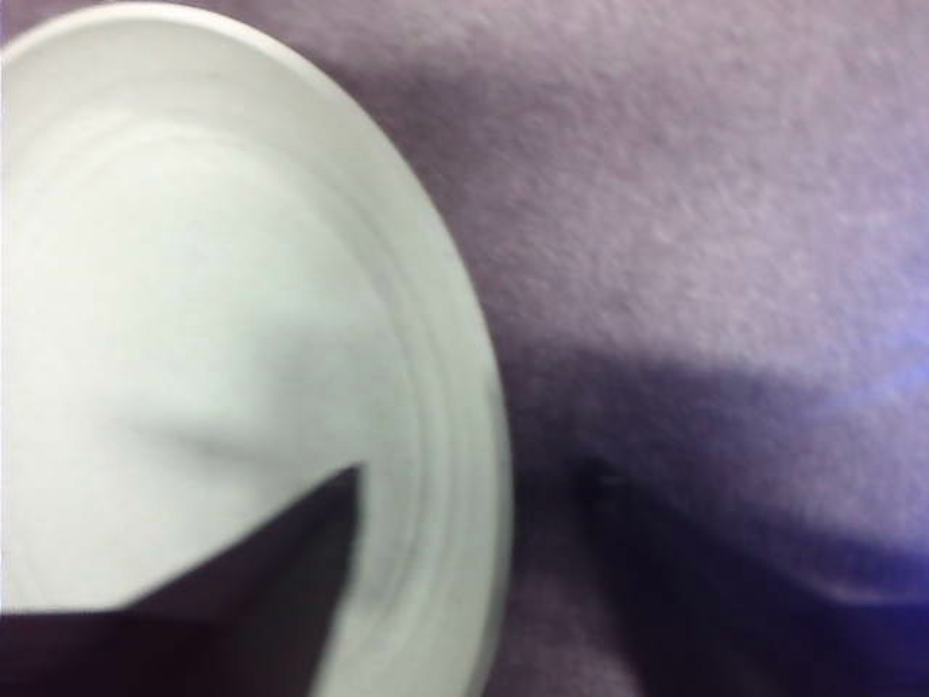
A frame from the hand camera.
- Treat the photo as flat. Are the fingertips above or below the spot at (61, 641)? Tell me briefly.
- The fingertips appear above the spot at (61, 641) in the photo.
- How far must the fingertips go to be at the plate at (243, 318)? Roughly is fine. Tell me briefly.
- Around 8 cm to the plate.
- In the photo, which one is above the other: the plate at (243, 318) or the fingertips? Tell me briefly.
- The plate at (243, 318) appears above the fingertips in the photo.
